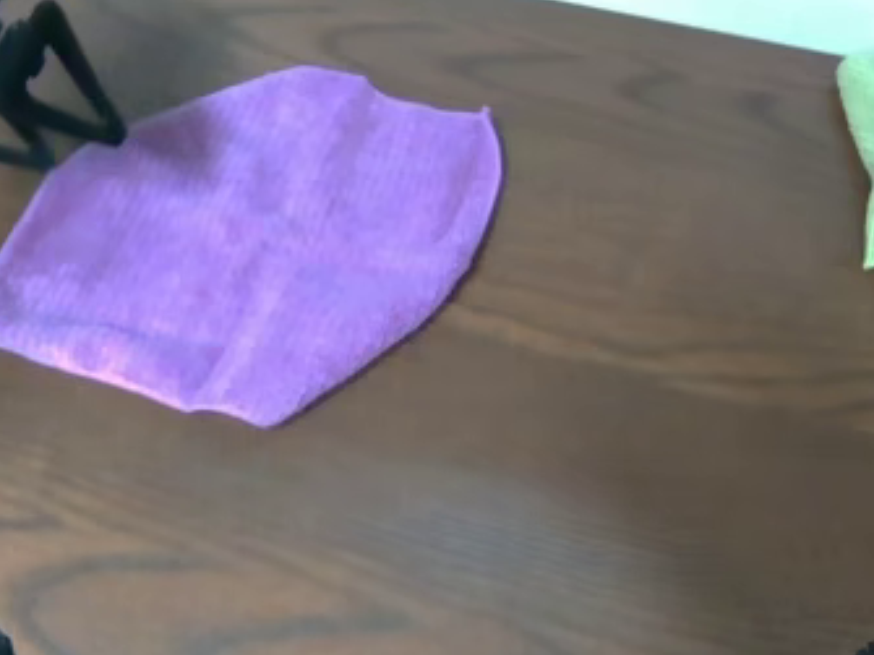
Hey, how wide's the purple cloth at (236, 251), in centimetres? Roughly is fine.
Probably around 29 centimetres.

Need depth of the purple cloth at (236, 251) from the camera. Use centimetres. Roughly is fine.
Roughly 55 centimetres from the viewpoint.

